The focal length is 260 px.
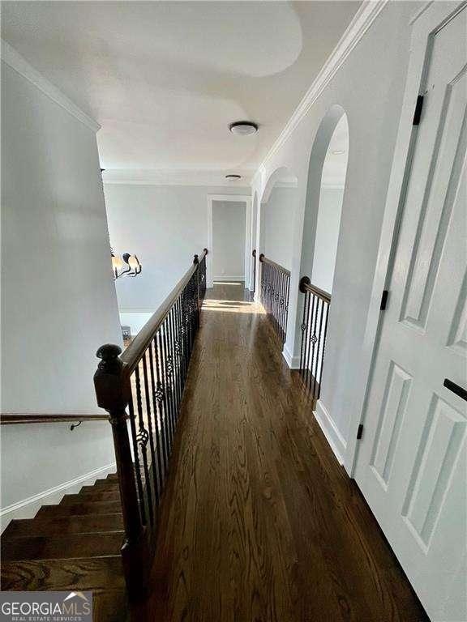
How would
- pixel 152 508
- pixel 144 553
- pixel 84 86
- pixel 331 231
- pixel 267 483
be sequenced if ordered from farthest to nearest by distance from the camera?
pixel 331 231
pixel 84 86
pixel 267 483
pixel 152 508
pixel 144 553

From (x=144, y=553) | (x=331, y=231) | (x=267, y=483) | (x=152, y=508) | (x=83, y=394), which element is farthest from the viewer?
(x=331, y=231)

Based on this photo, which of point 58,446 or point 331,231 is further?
point 331,231

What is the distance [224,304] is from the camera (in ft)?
18.1

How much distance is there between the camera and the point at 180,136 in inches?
134

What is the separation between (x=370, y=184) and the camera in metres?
1.33

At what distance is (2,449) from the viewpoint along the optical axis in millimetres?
1669

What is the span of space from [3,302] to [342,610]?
2.35 meters

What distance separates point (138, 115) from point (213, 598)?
3741 mm

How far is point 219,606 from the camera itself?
0.99m

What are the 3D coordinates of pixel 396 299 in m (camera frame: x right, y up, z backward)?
(0.71, 0.05, -1.14)

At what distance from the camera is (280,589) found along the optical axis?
1.04 meters

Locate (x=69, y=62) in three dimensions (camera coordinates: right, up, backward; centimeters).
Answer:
(-117, 178, -187)

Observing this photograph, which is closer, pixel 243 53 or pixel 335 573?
pixel 335 573

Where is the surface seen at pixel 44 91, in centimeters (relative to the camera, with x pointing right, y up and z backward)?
(-154, 178, -212)

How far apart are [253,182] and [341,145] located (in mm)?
2514

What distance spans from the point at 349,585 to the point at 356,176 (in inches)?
76.1

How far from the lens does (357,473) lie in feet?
4.82

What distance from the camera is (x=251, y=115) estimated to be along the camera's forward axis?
264cm

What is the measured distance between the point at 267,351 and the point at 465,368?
244 centimetres

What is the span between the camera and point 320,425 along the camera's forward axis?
76.3 inches

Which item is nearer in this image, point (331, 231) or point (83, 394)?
point (83, 394)

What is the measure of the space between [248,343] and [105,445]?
214 cm
